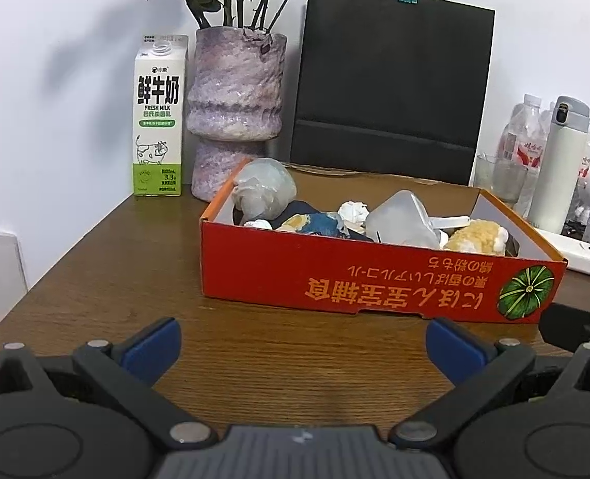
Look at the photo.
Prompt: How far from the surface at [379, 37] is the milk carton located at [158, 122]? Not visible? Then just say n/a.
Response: It comes to 322 mm.

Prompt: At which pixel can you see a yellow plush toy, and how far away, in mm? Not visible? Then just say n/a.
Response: [476, 237], 329 mm

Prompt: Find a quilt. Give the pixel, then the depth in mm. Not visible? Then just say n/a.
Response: n/a

